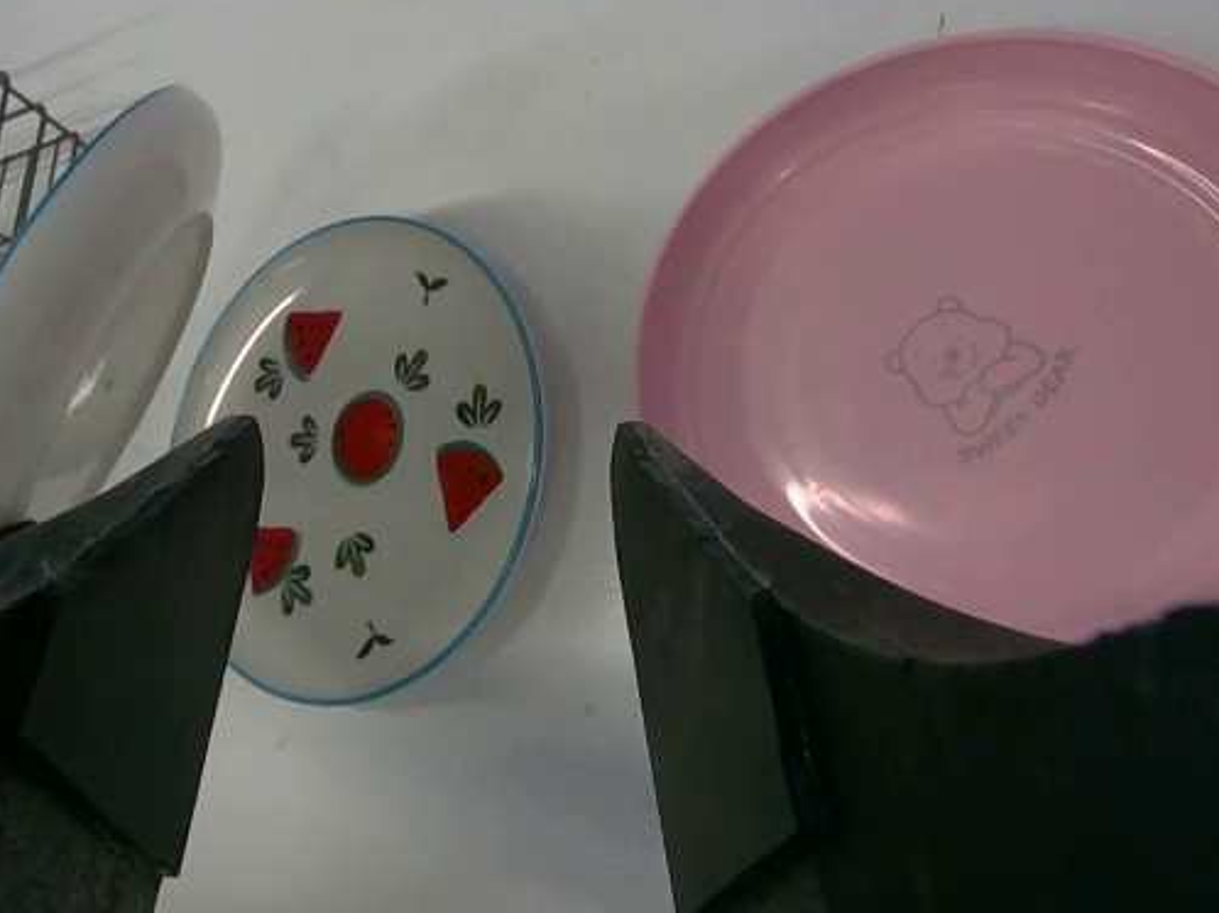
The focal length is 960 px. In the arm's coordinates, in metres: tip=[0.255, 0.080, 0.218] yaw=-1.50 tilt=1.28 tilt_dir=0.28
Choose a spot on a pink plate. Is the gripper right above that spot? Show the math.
Pink plate: pixel (963, 302)
Where the gripper would land: (818, 557)
Gap right in the image: about 0.053 m
Gap up in the image: about 0.074 m
Image right, in the arm's axes = (cos(yaw), sin(yaw)) = (cos(-1.50), sin(-1.50)) = (0.071, -0.997)
Image up, in the arm's axes = (-sin(yaw), cos(yaw)) = (0.997, 0.071)
Move = gap right * image right + gap up * image up = 0.053 * (0.071, -0.997) + 0.074 * (0.997, 0.071) = (0.078, -0.048) m
Target = tip + move = (0.255, 0.080) + (0.078, -0.048) = (0.333, 0.032) m
Length of the move = sqrt(0.078^2 + (-0.048)^2) = 0.092 m
Lined up (within 0.02 m)? 0.092 >= 0.02, so no
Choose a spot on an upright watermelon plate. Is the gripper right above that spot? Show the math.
Upright watermelon plate: pixel (57, 351)
Where the gripper would land: (818, 557)
Gap right in the image: about -0.137 m
Gap up in the image: about 0.044 m
Image right, in the arm's axes = (cos(yaw), sin(yaw)) = (cos(-1.50), sin(-1.50)) = (0.071, -0.997)
Image up, in the arm's axes = (-sin(yaw), cos(yaw)) = (0.997, 0.071)
Move = gap right * image right + gap up * image up = -0.137 * (0.071, -0.997) + 0.044 * (0.997, 0.071) = (0.034, 0.140) m
Target = tip + move = (0.255, 0.080) + (0.034, 0.140) = (0.289, 0.220) m
Length of the move = sqrt(0.034^2 + 0.140^2) = 0.144 m
Lined up (within 0.02 m)? 0.144 >= 0.02, so no
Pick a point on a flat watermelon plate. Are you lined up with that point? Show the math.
Flat watermelon plate: pixel (363, 436)
Where the gripper would land: (818, 557)
Gap right in the image: about -0.183 m
Gap up in the image: about 0.060 m
Image right, in the arm's axes = (cos(yaw), sin(yaw)) = (cos(-1.50), sin(-1.50)) = (0.071, -0.997)
Image up, in the arm's axes = (-sin(yaw), cos(yaw)) = (0.997, 0.071)
Move = gap right * image right + gap up * image up = -0.183 * (0.071, -0.997) + 0.060 * (0.997, 0.071) = (0.047, 0.187) m
Target = tip + move = (0.255, 0.080) + (0.047, 0.187) = (0.302, 0.267) m
Length of the move = sqrt(0.047^2 + 0.187^2) = 0.193 m
Lined up (within 0.02 m)? 0.193 >= 0.02, so no
